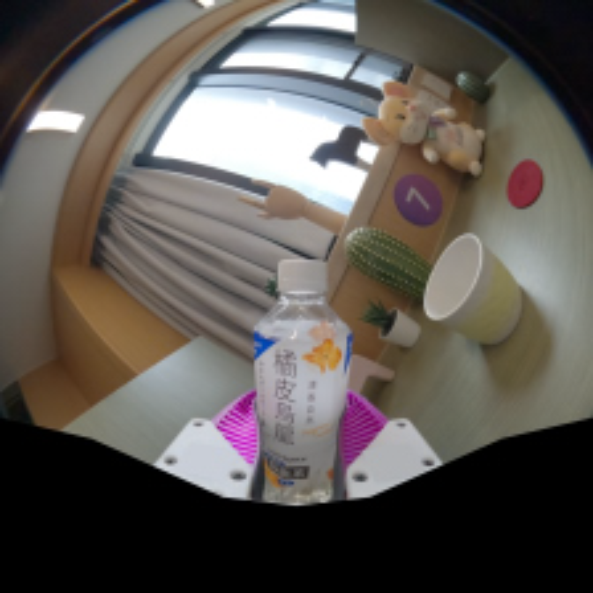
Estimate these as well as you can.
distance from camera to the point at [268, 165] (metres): 1.027
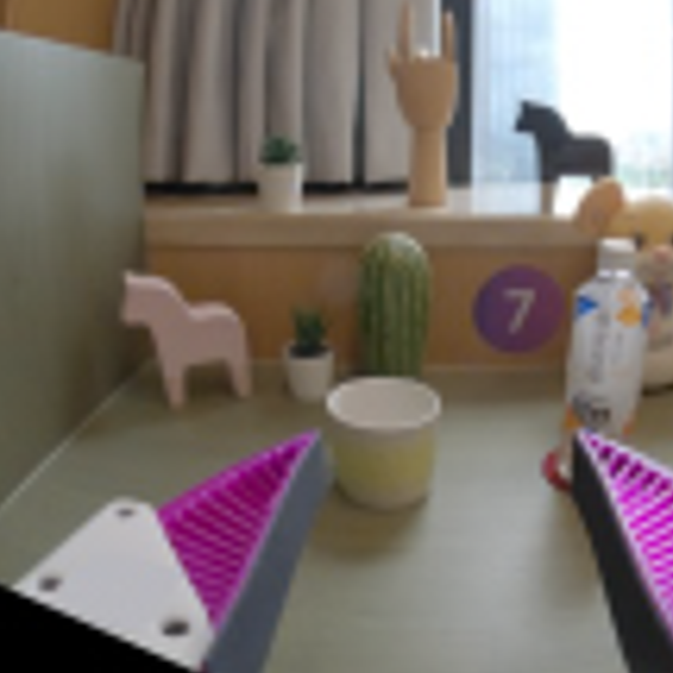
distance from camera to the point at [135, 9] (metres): 0.934
